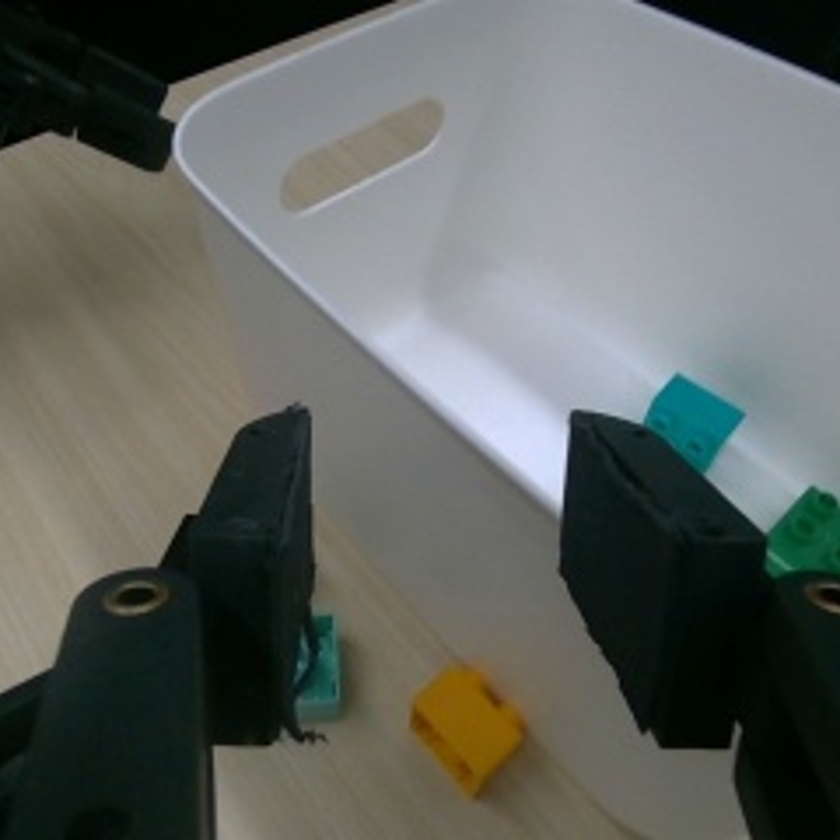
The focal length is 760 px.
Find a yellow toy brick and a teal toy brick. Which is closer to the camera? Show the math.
Yellow toy brick: at (467, 726), depth: about 23.8 cm
Teal toy brick: at (691, 418), depth: about 29.9 cm
Comparison: 23.8 < 29.9
Closer: yellow toy brick
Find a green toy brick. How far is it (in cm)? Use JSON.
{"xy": [827, 526], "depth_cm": 28.4}
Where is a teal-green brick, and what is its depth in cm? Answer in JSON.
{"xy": [323, 670], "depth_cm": 26.4}
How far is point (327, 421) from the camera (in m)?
0.24
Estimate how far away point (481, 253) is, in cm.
38.1
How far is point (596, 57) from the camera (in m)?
0.29
